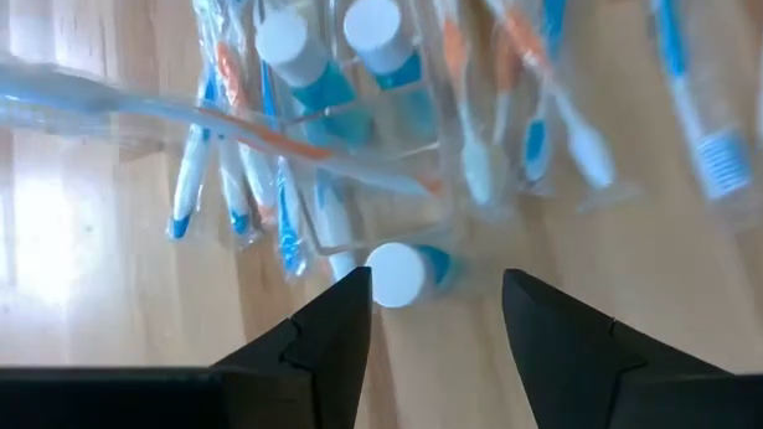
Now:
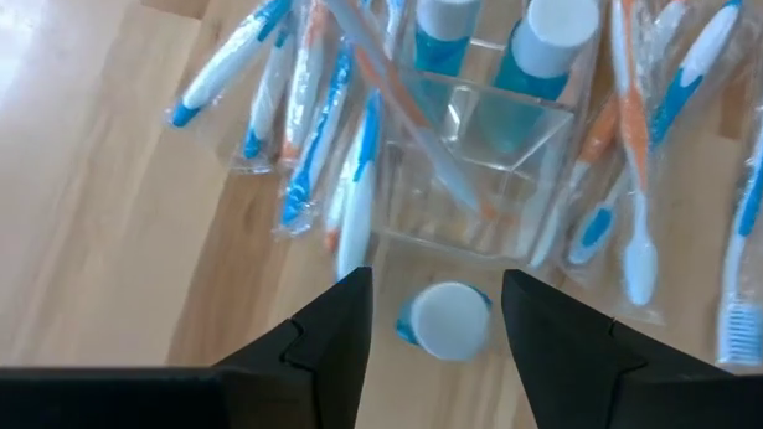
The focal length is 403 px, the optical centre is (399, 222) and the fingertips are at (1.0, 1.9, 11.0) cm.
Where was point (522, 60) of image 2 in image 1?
[374, 67]
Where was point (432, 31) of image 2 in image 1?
[298, 82]
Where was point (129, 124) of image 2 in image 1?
[151, 254]
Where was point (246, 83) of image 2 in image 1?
[212, 178]
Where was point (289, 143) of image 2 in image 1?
[262, 205]
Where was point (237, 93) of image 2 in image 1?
[210, 189]
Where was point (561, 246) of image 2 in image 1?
[514, 171]
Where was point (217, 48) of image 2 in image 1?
[180, 163]
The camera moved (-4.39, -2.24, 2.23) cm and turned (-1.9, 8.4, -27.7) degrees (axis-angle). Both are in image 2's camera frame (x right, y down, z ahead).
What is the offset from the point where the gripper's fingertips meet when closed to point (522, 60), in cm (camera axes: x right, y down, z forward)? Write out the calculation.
Match in image 1: (374, 67)
Lens distortion: small
Without the rotation = (374, 67) rotated by (1.9, -8.4, 27.7) degrees = (396, 43)
Disparity in x = 396 - 522 = -126 px
Pixels from centre = 396 - 399 = -3 px
Depth = (focal length * move right - pixels from centre * move ahead) / disparity = (403 * (-4.39) - (-3) * 2.23) / (-126) = (-1769.17 - (-6.69)) / (-126) = -1762.48 / (-126) = 14.0 cm
Right of the camera = (x - centre x) * depth / focal length = (522 - 399) * 14.0 / 403 = 4.3 cm
Down from the camera = (y - centre y) * depth / focal length = (60 - 222) * 14.0 / 403 = -5.6 cm
Offset = (right, down, depth) - fingertips = (4.3, -5.6, 14.0) - (1.0, 1.9, 11.0) = (3.3, -7.5, 3.0) cm
Would the fingertips close on that exact spot? no
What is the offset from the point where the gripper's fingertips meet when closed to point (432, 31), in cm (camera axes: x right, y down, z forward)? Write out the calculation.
Match in image 1: (298, 82)
Lens distortion: small
Without the rotation = (298, 82) rotated by (1.9, -8.4, 27.7) degrees = (319, 15)
Disparity in x = 319 - 432 = -113 px
Pixels from centre = 319 - 399 = -80 px
Depth = (focal length * move right - pixels from centre * move ahead) / disparity = (403 * (-4.39) - (-80) * 2.23) / (-113) = (-1769.17 - (-178.4)) / (-113) = -1590.77 / (-113) = 14.1 cm
Right of the camera = (x - centre x) * depth / focal length = (432 - 399) * 14.1 / 403 = 1.2 cm
Down from the camera = (y - centre y) * depth / focal length = (31 - 222) * 14.1 / 403 = -6.7 cm
Offset = (right, down, depth) - fingertips = (1.2, -6.7, 14.1) - (1.0, 1.9, 11.0) = (0.2, -8.6, 3.1) cm
Would the fingertips close on that exact spot? no
